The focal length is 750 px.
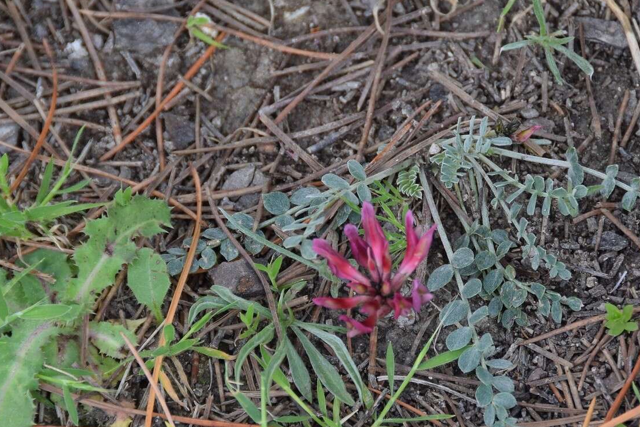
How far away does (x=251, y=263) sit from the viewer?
2.28m

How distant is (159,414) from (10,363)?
18.4 inches

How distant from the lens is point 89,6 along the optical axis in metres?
2.64

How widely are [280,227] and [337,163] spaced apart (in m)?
0.29

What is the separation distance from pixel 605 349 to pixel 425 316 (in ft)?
1.72

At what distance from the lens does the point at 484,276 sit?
2.25 metres

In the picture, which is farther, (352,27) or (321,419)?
(352,27)

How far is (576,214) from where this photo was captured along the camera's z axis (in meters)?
2.23

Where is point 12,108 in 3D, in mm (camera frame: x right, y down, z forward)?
(-1030, -351, 2545)

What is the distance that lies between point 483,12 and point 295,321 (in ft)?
3.86

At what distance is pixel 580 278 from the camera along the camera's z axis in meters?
2.26

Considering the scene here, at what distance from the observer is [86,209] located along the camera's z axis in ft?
7.74

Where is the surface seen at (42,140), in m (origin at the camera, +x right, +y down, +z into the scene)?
(-0.91, -0.24, 2.47)

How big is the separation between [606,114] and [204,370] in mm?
1476

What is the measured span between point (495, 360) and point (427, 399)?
0.23 m

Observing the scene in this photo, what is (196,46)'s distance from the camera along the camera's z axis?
8.43 feet

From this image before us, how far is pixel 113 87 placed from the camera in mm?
2530

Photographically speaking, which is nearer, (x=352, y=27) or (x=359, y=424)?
(x=359, y=424)

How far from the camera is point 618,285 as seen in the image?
225 centimetres

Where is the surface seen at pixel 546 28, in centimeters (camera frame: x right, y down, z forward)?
(70, -57, 238)
